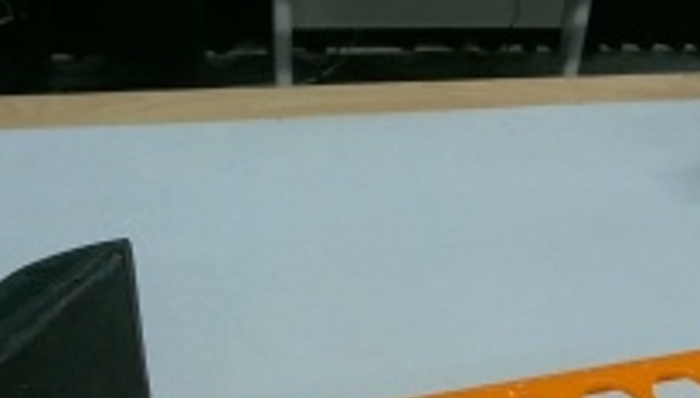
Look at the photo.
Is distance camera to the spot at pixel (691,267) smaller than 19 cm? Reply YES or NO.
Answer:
NO.
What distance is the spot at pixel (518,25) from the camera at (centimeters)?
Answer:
Approximately 190.3 cm.
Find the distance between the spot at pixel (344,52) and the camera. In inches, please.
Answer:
Depth: 91.1 in.
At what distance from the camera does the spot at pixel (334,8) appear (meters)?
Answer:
That's 1.807 m.
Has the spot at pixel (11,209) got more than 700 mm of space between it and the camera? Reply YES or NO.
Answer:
NO.
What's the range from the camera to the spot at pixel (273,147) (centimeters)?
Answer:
41.9 cm, roughly.
